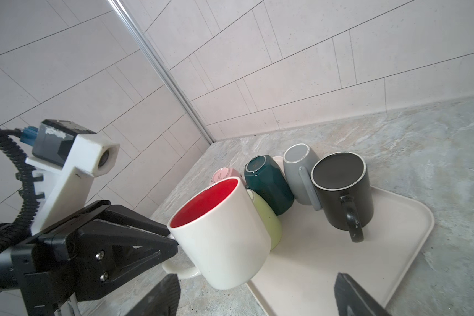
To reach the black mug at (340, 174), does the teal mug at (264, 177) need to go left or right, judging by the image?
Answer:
Right.
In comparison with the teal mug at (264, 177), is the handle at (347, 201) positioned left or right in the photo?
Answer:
Right.
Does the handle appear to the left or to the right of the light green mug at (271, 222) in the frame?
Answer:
Right.
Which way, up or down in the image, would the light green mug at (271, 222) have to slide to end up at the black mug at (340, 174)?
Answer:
Up.
